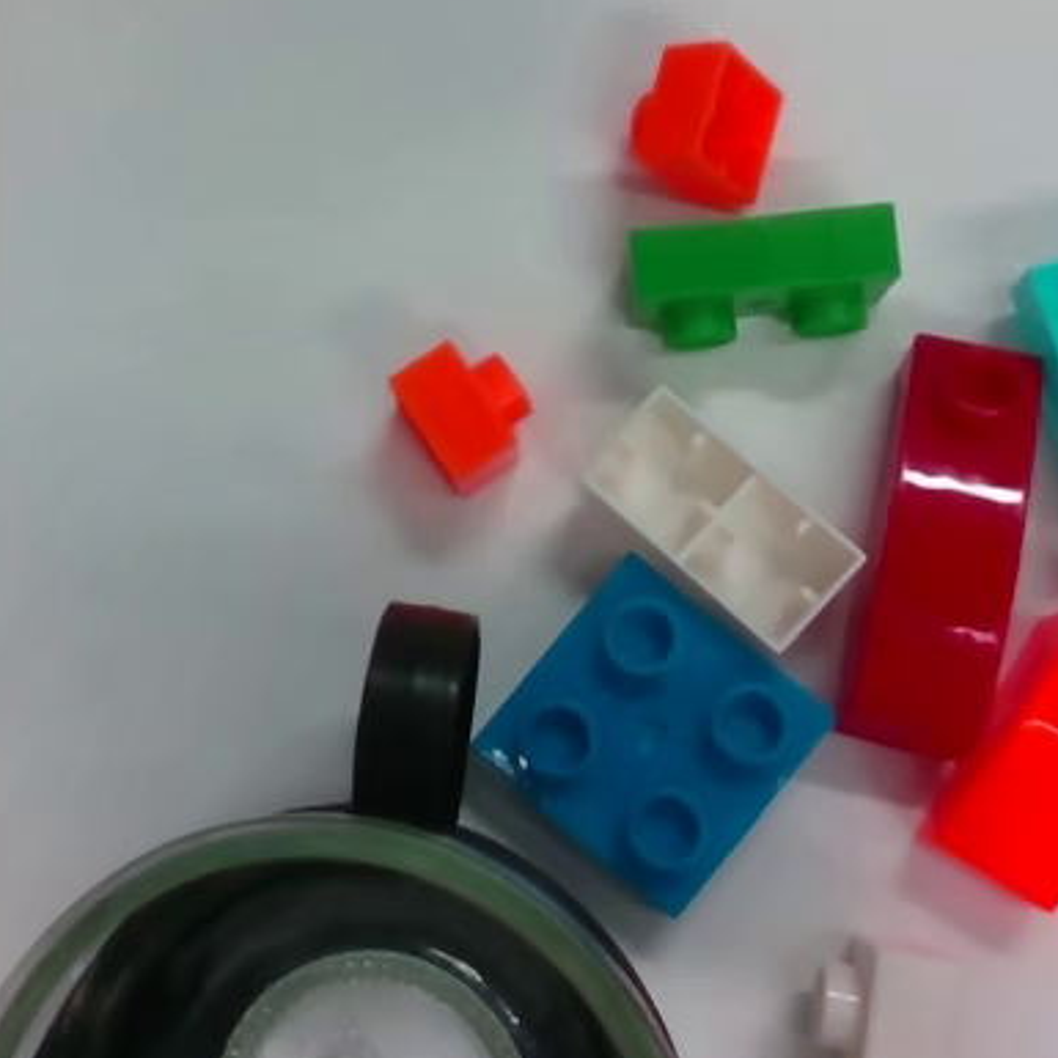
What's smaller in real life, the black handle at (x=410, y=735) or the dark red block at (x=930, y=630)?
The black handle

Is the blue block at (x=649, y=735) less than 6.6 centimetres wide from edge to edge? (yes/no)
Yes

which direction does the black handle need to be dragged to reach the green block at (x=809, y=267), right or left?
Right

